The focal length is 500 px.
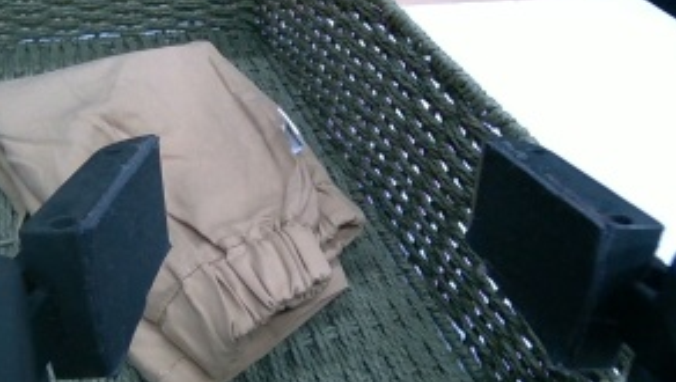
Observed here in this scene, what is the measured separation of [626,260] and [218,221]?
18.9 centimetres

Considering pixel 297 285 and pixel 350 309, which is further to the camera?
pixel 350 309

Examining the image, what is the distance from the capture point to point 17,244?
0.790 ft

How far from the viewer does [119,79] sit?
0.292 m

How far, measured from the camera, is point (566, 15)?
63.6 centimetres

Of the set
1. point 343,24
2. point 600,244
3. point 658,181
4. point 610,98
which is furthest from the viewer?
point 610,98

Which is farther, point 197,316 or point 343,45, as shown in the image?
point 343,45

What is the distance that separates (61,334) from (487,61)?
490 mm

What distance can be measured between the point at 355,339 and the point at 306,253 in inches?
2.20

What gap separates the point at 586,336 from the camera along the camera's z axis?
0.085 metres

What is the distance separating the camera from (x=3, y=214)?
25.0cm

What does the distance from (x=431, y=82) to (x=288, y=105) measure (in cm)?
15.4

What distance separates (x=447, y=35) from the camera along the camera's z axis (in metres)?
0.523

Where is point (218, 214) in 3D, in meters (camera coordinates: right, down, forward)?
(-0.059, 0.011, 0.243)

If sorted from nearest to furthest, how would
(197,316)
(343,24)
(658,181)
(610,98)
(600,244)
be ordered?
(600,244) < (197,316) < (343,24) < (658,181) < (610,98)

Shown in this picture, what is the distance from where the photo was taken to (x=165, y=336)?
0.214m

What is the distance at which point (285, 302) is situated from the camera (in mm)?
211

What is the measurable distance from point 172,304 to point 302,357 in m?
0.067

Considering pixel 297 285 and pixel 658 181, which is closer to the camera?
pixel 297 285

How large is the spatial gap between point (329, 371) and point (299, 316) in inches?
1.15

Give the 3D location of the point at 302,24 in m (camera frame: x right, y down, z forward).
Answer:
(-0.025, -0.115, 0.346)

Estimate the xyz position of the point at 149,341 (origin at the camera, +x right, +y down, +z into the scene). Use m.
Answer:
(-0.082, 0.065, 0.209)

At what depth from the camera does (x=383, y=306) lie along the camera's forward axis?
0.265 metres
